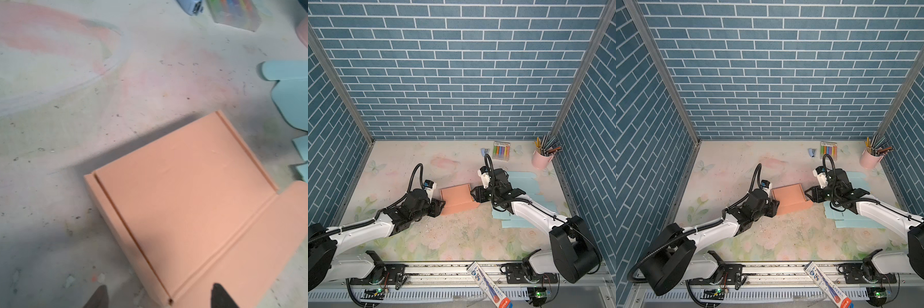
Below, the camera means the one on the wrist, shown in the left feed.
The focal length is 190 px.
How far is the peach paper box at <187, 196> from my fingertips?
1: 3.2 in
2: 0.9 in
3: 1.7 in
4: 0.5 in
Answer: 1
